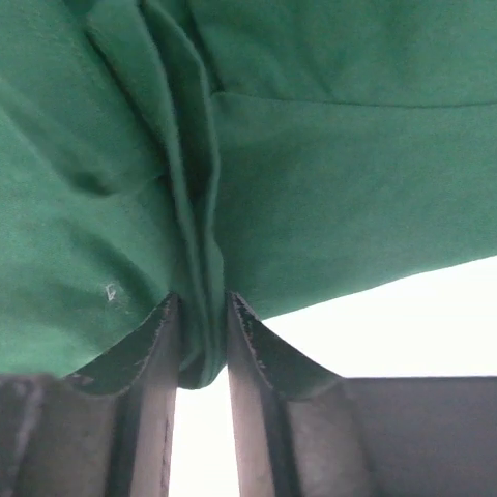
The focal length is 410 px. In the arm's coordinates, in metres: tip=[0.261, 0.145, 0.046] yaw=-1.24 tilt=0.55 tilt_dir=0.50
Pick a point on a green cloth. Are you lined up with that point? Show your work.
Green cloth: at (85, 159)
Spot straight below the gripper: (201, 301)
Gap right in the image ~ -0.041 m
Gap up in the image ~ 0.050 m
Image right, in the arm's axes = (cos(yaw), sin(yaw)) = (cos(-1.24), sin(-1.24)) = (0.325, -0.946)
Image up, in the arm's axes = (-sin(yaw), cos(yaw)) = (0.946, 0.325)
Move = gap right * image right + gap up * image up = -0.041 * (0.325, -0.946) + 0.050 * (0.946, 0.325) = (0.034, 0.055) m
New position = tip + move = (0.261, 0.145) + (0.034, 0.055) = (0.295, 0.200) m
Distance to move = sqrt(0.034**2 + 0.055**2) = 0.065 m
Lined up (within 0.02 m)? 0.065 >= 0.02, so no
